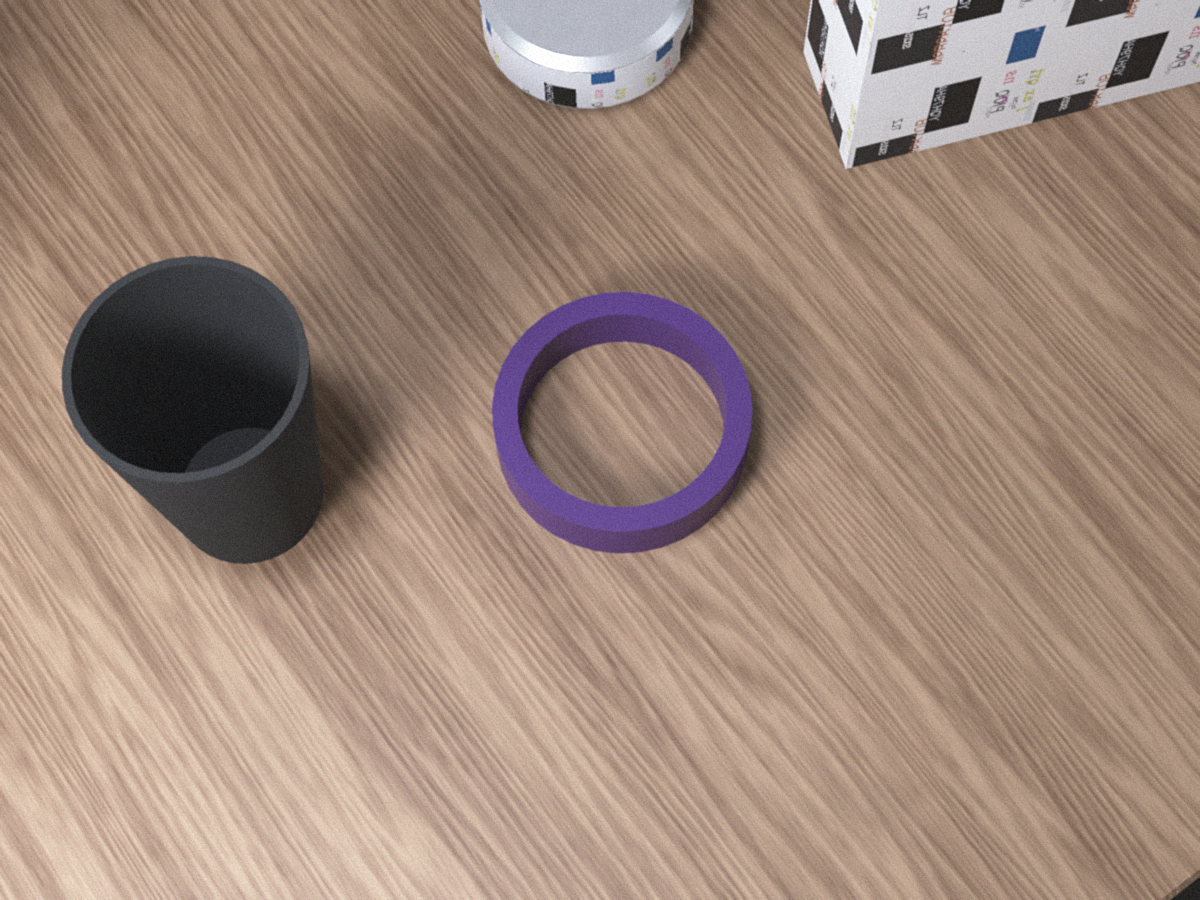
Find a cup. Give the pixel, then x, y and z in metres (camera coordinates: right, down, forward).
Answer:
(202, 403), at (-0.144, -0.017, 0.728)

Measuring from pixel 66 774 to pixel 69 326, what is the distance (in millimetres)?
175

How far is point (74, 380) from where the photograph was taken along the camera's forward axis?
2.106 ft

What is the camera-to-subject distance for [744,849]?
69.5 centimetres

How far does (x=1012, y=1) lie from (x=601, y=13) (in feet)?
0.530

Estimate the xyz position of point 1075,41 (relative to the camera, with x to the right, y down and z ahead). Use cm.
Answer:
(17.7, -15.2, 74.8)

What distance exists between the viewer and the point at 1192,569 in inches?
28.73

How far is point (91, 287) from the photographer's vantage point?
2.556 ft

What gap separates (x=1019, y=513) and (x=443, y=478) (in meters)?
0.213

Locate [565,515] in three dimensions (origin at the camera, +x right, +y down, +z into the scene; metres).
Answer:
(-0.012, 0.023, 0.716)

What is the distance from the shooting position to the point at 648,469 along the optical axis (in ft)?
2.452

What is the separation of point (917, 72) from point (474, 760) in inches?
11.67

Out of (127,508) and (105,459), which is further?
(127,508)

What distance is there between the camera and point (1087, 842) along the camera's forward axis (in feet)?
2.276

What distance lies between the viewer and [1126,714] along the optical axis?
2.330ft

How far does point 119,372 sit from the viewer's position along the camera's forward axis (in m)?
0.676

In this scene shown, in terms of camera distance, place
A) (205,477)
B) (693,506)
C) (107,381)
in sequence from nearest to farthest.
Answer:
(205,477)
(107,381)
(693,506)

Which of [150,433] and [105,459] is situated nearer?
[105,459]
